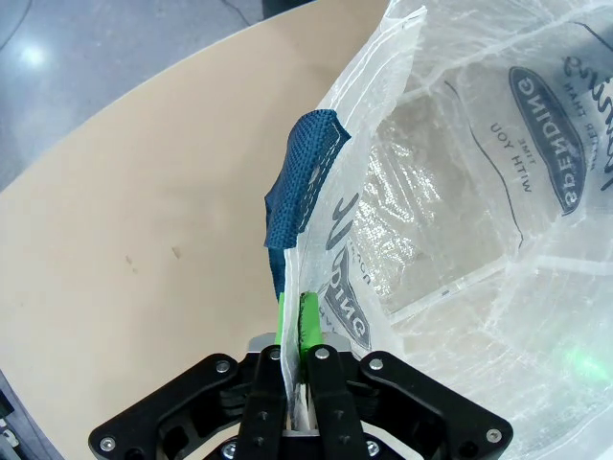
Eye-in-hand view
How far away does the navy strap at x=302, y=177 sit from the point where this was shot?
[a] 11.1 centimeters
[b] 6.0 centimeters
a
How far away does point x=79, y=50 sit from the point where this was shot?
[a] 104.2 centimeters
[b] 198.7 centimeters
a
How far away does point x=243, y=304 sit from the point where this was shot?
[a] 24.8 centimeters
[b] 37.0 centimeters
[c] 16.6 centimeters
b
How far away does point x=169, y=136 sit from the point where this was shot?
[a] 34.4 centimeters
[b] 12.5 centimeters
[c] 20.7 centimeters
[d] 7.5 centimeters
a
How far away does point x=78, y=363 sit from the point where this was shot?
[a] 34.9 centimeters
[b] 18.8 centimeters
a
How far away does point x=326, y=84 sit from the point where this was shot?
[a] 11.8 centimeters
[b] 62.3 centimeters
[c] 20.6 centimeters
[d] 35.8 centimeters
d
